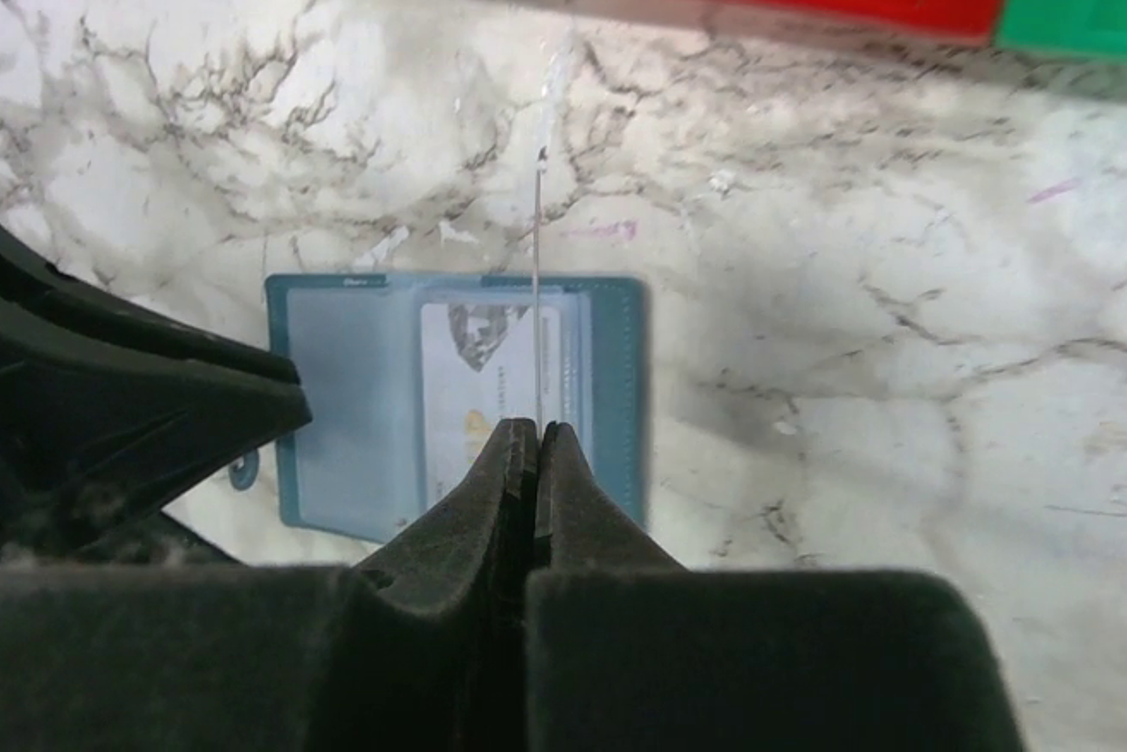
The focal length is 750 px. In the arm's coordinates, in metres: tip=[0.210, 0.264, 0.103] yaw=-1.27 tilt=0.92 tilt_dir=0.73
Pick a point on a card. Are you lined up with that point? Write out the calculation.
Card: pixel (476, 340)
Where the gripper would land if it went straight down: (695, 386)
Offset right in the image ≈ -0.079 m
Offset up in the image ≈ 0.013 m
Image right, in the arm's axes = (cos(yaw), sin(yaw)) = (cos(-1.27), sin(-1.27)) = (0.296, -0.955)
Image up, in the arm's axes = (-sin(yaw), cos(yaw)) = (0.955, 0.296)
Move = offset right × image right + offset up × image up = -0.079 × (0.296, -0.955) + 0.013 × (0.955, 0.296) = (-0.011, 0.079) m
Target = tip + move = (0.210, 0.264) + (-0.011, 0.079) = (0.199, 0.343) m
Distance to move = √((-0.011)² + 0.079²) = 0.080 m
Lined up (within 0.02 m)? 0.080 ≥ 0.02, so no
